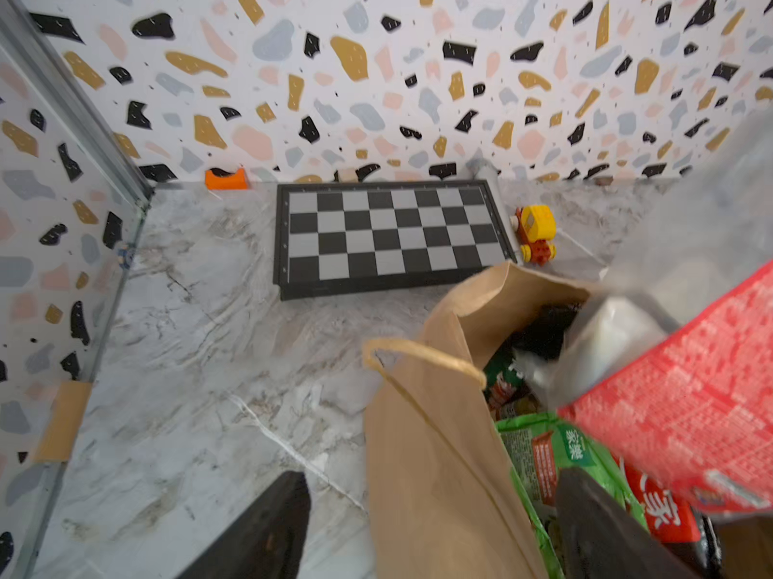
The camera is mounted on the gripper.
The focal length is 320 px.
Prompt: Holding which one near the lens would still let the robot see more of the scene, the chessboard near (360,236) or the yellow-red toy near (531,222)?
Response: the yellow-red toy

Prompt: Would the yellow-red toy be right of centre in a horizontally flipped copy of this image?
Response: no

Prompt: Shooting from very close at one fixed distance, which of the yellow-red toy or the chessboard near (360,236) would need fewer photos stitched together to cover all of it?
Response: the yellow-red toy

